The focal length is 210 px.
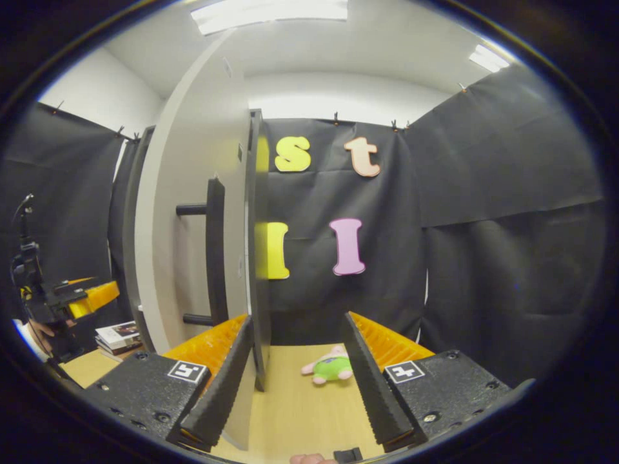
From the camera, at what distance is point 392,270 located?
3.125 feet

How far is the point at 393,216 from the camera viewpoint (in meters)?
0.988

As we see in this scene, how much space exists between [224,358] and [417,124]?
1.280 metres

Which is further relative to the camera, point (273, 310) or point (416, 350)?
point (273, 310)

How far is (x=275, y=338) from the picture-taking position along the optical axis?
33.89 inches

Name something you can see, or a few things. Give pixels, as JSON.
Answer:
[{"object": "black bar handle", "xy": [215, 251]}]

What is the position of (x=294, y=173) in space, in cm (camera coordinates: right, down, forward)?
(-7.5, -34.6, 102.6)

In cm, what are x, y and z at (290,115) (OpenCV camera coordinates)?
(-10.6, -82.2, 109.4)

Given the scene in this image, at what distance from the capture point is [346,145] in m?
1.061

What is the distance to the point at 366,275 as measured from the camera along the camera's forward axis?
0.959 meters

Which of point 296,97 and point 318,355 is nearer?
point 318,355

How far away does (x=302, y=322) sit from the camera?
2.943 ft

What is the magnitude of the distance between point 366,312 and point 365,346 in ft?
3.143

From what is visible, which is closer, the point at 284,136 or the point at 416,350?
the point at 416,350

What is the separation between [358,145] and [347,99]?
1.481ft

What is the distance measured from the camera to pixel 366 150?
3.443ft

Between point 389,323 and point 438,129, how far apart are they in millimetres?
1139

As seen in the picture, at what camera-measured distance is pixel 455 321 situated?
2.177 feet
